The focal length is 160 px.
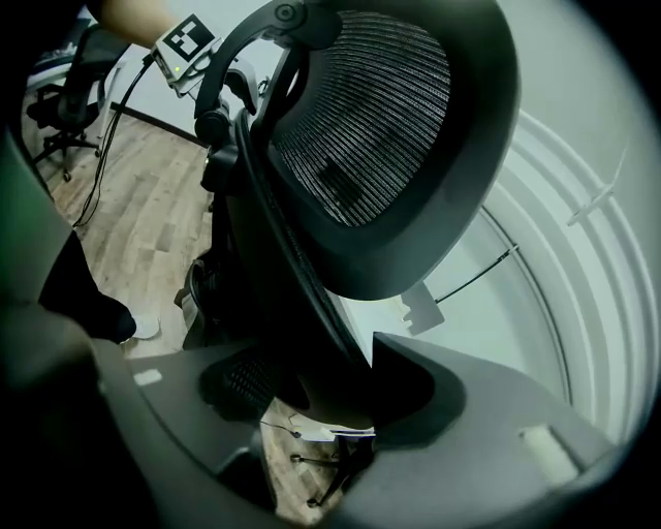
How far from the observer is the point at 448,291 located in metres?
1.012

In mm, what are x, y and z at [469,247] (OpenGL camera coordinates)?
(1047, 100, -952)

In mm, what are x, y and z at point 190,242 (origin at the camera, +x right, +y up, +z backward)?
(-1015, 133, -904)

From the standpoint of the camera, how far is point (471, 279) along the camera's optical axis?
0.920 m

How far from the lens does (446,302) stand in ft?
3.307

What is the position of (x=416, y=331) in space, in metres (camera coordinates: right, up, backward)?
(0.543, -0.446, -0.867)

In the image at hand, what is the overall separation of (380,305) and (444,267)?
0.670 m

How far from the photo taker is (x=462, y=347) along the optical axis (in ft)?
2.826

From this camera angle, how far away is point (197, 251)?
2.993ft

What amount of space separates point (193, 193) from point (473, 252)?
7.890 feet

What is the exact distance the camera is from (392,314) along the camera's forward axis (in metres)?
0.883

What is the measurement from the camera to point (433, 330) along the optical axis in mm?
1026

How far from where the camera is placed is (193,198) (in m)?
1.080

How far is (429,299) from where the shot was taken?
85.1 centimetres
